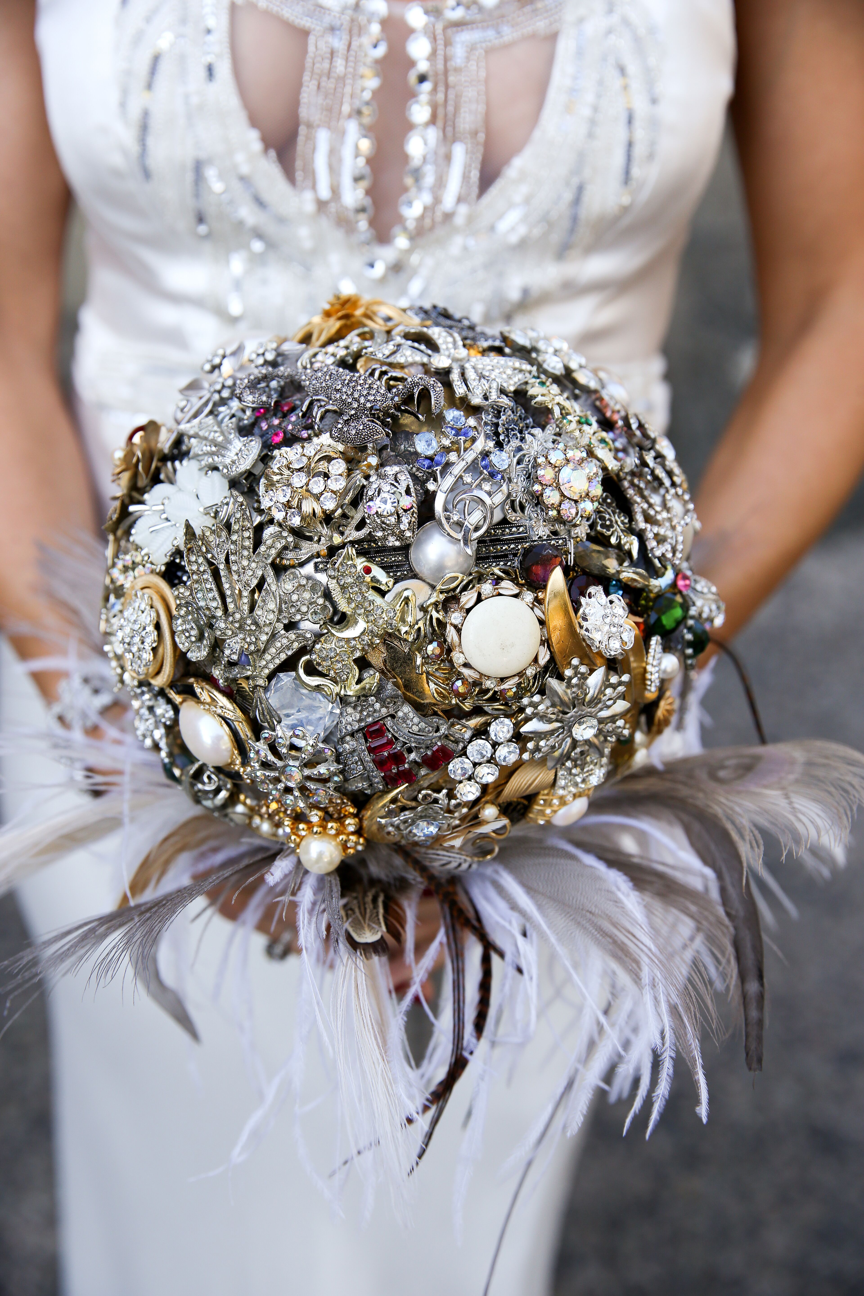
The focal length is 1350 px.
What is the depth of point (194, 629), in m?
0.508
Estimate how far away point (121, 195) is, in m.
0.729
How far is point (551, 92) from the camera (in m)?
0.709
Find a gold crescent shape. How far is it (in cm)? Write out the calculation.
Position in the image: (166, 626)
Edge pixels: (152, 572), (167, 685)
Apparent size = sqrt((167 - 152)^2 + (685 - 572)^2) = 114 px
True size ≈ 4.4 cm
Depth = focal length * true size / apparent size = 1350 * 4.4 / 114 = 52.1 cm
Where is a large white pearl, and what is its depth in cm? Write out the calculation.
Position in the image: (500, 637)
Edge pixels: (490, 674), (512, 599)
Apparent size = sqrt((512 - 490)^2 + (674 - 599)^2) = 78 px
True size ≈ 2.8 cm
Depth = focal length * true size / apparent size = 1350 * 2.8 / 78 = 48.5 cm
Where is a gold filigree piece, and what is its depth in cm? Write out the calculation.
Position in the image: (351, 319)
Edge pixels: (294, 334), (410, 315)
Apparent size = sqrt((410 - 294)^2 + (334 - 315)^2) = 118 px
True size ≈ 4.8 cm
Depth = focal length * true size / apparent size = 1350 * 4.8 / 118 = 54.9 cm
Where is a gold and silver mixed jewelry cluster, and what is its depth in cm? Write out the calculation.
Position in the image: (400, 583)
Edge pixels: (109, 596), (698, 577)
Apparent size = sqrt((698 - 109)^2 + (596 - 577)^2) = 589 px
True size ≈ 22.0 cm
Depth = focal length * true size / apparent size = 1350 * 22.0 / 589 = 50.4 cm
